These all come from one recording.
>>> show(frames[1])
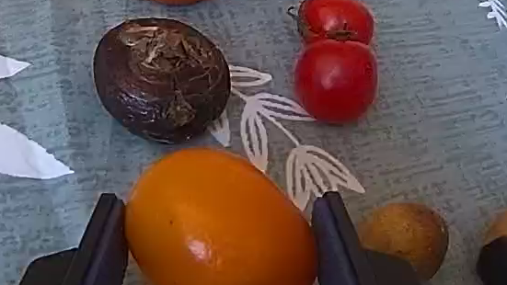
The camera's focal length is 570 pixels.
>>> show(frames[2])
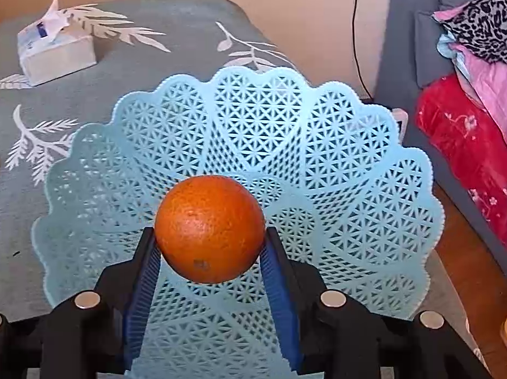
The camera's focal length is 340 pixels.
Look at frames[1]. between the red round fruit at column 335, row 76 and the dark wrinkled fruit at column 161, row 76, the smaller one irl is the red round fruit.
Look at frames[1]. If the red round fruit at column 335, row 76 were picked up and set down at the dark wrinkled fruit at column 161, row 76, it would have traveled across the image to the left.
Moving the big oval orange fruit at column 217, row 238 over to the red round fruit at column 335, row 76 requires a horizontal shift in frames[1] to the right.
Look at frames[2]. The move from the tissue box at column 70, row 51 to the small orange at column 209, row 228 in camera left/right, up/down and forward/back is 0.17 m right, 0.15 m down and 0.28 m back.
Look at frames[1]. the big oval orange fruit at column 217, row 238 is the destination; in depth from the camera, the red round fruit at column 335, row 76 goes closer
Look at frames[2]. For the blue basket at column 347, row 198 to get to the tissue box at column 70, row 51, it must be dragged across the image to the left.
